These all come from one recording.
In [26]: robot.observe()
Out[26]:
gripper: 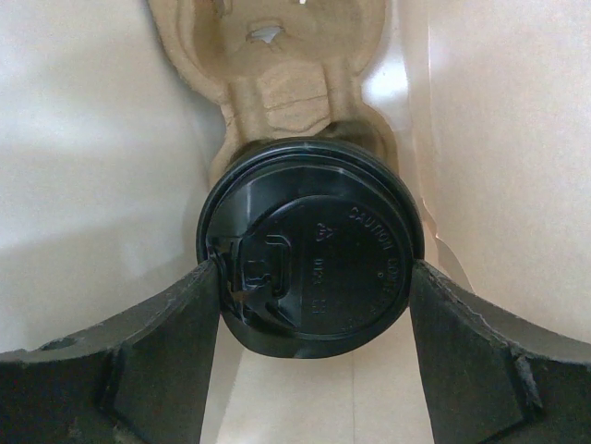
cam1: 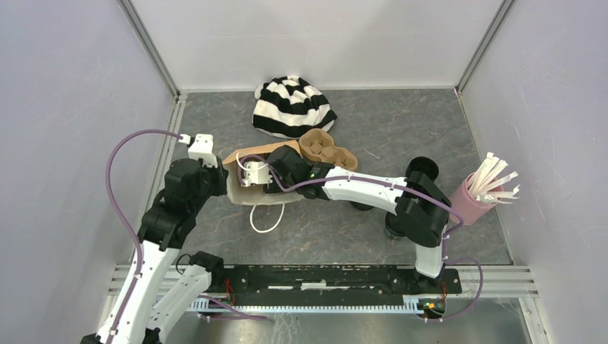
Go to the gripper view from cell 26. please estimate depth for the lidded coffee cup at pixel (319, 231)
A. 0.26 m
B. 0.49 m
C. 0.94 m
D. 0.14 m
D.
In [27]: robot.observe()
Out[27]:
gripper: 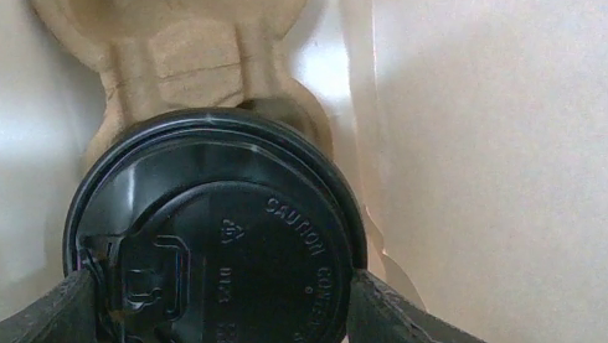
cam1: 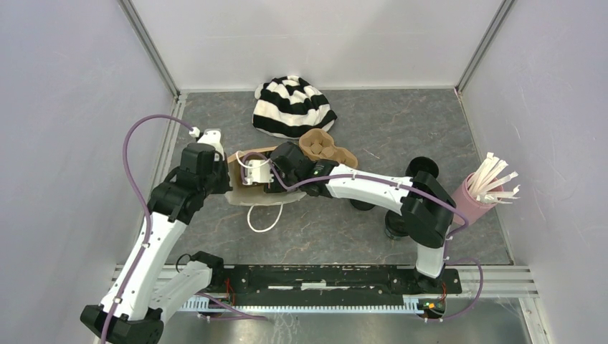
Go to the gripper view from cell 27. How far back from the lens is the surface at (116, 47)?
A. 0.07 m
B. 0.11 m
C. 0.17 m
C.
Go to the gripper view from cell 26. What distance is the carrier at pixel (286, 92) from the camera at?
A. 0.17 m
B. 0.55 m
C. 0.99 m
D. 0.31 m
A.
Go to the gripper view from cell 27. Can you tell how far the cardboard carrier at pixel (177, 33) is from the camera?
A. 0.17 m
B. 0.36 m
A.
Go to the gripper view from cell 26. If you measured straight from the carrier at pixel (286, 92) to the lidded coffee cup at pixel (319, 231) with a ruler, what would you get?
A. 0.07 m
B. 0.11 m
A.
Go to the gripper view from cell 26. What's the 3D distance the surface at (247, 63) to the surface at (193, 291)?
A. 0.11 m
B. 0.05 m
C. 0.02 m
A.
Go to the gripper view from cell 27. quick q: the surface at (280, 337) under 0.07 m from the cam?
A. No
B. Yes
A.
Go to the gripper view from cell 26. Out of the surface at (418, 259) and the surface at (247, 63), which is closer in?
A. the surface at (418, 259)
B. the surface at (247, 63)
A.
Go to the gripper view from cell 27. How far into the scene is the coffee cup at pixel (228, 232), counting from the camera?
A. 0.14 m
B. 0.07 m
A.
